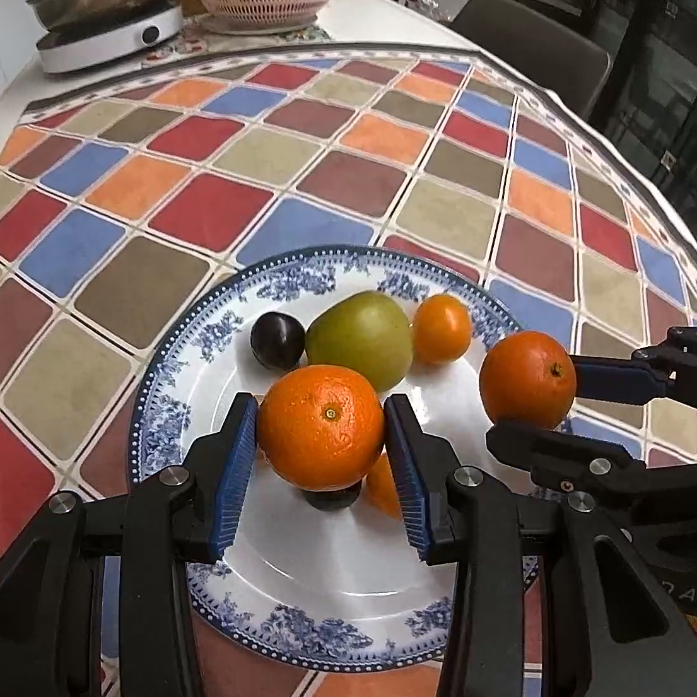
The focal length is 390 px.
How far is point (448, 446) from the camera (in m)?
0.091
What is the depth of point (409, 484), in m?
0.085
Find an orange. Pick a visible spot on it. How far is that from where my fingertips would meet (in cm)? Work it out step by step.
Where the fingertips would meet: at (319, 407), depth ≈ 13.1 cm
Orange: at (319, 416), depth ≈ 10.3 cm
Forward = object depth - fingertip depth = 10.3 - 13.1 = -2.8 cm
Right of the fingertips ≈ 0.0 cm
Down from the fingertips ≈ -0.5 cm
Total distance = sqrt(forward^2 + right^2 + down^2) = sqrt((-2.8)^2 + 0.0^2 + (-0.5)^2) = 2.8 cm
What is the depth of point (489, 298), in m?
0.209
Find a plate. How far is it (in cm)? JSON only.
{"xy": [309, 587], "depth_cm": 13.2}
